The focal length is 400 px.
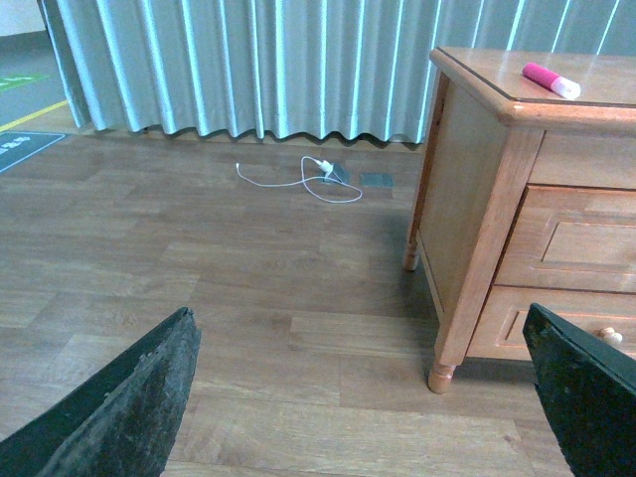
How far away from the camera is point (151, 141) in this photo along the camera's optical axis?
5.648ft

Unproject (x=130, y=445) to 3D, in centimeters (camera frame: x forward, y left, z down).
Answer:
(7.0, 3.4, 3.6)

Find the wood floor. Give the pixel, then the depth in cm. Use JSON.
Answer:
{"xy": [248, 297], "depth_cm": 90.9}

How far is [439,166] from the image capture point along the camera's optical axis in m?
0.745

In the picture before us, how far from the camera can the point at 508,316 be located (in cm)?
57.2

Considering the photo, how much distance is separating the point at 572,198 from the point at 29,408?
34.31 inches

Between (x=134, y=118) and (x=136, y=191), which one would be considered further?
(x=134, y=118)

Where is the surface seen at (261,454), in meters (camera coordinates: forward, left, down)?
(0.604, 0.086, 0.322)

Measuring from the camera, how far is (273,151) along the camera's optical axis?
167.2 cm

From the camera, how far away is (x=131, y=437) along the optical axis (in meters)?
0.071

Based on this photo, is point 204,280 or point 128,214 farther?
point 128,214

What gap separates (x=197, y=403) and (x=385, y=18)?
1499 millimetres

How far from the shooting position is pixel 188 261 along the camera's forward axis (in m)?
1.014

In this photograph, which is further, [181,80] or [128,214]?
[181,80]

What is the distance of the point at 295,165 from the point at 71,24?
1014 millimetres

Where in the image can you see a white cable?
(307, 179)

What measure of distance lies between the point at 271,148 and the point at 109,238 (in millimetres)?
820

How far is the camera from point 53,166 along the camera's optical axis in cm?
148.5

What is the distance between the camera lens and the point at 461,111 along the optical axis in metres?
0.601
